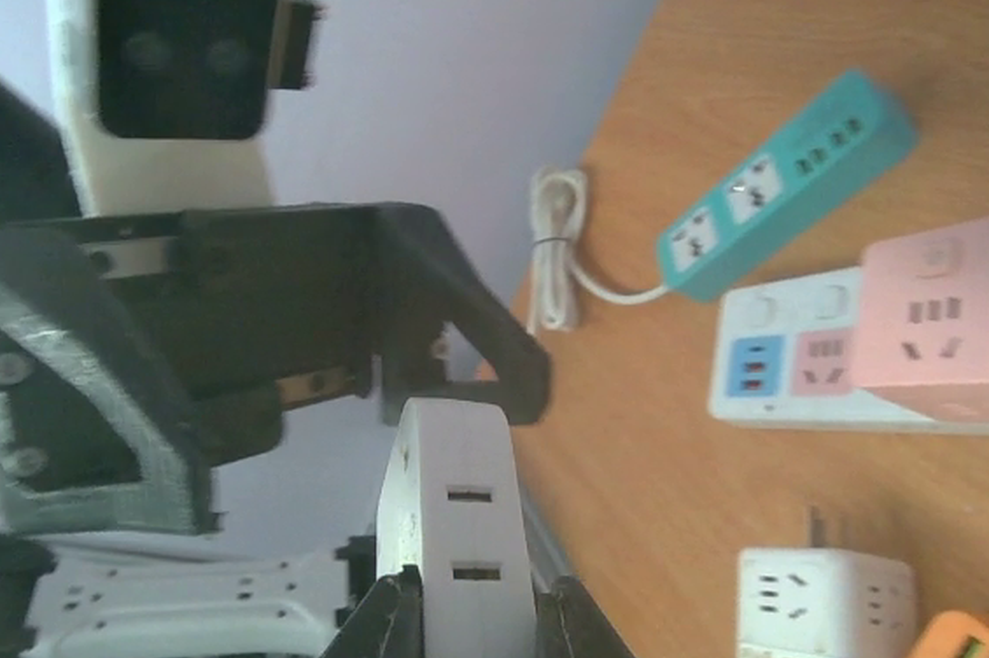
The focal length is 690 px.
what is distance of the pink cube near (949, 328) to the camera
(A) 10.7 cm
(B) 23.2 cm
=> B
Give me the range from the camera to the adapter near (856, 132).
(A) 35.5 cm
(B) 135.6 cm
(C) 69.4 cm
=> A
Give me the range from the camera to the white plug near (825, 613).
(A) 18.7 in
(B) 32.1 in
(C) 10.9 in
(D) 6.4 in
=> C
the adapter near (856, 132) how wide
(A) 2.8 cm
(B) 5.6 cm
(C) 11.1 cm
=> B
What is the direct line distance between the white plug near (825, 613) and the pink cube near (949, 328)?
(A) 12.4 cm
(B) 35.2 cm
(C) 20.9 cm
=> A
